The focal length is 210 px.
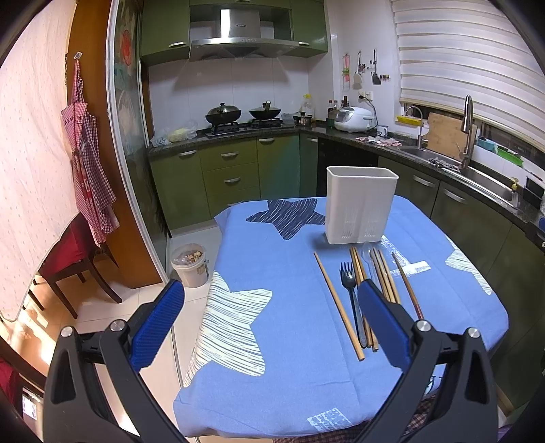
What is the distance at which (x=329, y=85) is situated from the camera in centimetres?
173.4

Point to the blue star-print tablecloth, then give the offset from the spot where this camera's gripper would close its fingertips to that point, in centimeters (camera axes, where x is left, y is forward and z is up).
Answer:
[290,324], offset (-3.0, 15.6, -11.5)

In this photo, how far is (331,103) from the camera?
5.769 ft

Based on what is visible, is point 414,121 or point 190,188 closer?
point 414,121

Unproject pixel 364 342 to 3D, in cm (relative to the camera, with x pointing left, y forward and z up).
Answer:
(-13.4, 24.2, -17.0)

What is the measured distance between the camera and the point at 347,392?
0.184 metres

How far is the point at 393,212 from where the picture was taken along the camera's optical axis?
544 mm

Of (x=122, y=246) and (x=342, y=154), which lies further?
(x=342, y=154)

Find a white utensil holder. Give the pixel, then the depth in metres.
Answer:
[361, 204], 0.385 metres

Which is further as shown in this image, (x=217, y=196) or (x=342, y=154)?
(x=217, y=196)

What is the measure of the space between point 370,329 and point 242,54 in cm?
223.7

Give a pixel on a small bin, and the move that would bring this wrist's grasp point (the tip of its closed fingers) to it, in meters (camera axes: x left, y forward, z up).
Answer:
[190, 263], offset (0.505, 1.116, -0.218)

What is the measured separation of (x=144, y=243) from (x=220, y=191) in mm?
826

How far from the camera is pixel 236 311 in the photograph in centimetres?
31.1

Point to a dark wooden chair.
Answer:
(71,265)

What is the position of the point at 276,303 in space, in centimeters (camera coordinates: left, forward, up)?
(-1.1, 32.2, -12.9)

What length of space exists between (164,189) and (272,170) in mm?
938

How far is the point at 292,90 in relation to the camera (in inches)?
78.90

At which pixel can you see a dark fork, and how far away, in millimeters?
(351, 293), 325 millimeters

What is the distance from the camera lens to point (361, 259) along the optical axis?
1.305ft

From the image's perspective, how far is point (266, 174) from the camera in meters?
1.807

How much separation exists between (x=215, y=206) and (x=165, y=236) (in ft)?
1.684
